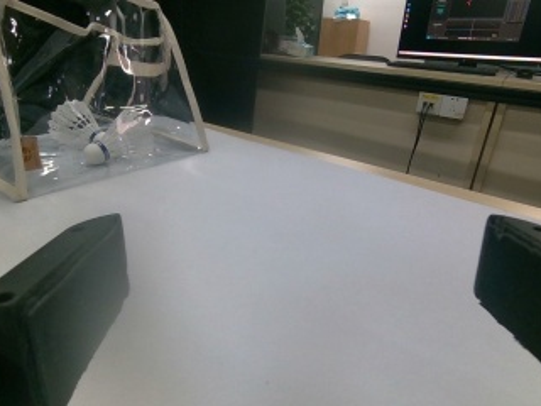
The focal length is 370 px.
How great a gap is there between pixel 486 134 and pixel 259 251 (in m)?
1.128

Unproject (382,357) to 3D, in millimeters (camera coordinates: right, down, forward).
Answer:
(63, 86, 203)

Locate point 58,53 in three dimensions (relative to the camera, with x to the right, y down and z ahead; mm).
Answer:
(-209, -148, 358)

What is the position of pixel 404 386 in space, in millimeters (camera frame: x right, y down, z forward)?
(69, 94, 187)

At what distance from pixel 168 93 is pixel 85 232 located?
43.2 centimetres

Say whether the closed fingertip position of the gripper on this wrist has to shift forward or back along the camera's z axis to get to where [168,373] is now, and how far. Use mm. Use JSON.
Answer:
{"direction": "forward", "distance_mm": 73}

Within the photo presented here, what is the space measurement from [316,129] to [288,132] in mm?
136

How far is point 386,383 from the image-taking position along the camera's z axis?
188mm

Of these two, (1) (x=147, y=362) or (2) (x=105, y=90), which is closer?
(1) (x=147, y=362)

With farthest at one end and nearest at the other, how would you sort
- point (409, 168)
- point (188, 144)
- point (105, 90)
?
point (409, 168)
point (188, 144)
point (105, 90)

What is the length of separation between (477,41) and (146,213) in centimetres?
141.3

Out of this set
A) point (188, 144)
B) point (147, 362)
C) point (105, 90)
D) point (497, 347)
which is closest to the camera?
point (147, 362)

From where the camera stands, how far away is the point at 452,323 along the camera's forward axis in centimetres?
23.1

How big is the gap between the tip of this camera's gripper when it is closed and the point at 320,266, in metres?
0.175

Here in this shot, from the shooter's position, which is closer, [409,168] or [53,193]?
[53,193]

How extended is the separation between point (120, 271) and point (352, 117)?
1.374 meters

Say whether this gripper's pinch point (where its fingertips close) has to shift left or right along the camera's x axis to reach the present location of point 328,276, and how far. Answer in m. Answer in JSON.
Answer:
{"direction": "right", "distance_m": 0.035}

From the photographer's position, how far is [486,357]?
20.7 cm

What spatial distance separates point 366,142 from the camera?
1374 millimetres

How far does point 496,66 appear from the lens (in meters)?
1.302

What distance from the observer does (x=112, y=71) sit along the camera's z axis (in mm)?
409

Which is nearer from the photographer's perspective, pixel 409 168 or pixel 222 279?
pixel 222 279

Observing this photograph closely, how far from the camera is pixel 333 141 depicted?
1.444m

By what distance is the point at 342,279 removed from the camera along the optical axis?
0.266m

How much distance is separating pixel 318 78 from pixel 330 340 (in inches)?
51.88

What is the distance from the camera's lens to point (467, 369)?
0.199m

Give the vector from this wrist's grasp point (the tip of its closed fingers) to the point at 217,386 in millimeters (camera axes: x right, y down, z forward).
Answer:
(-34, 82, 67)
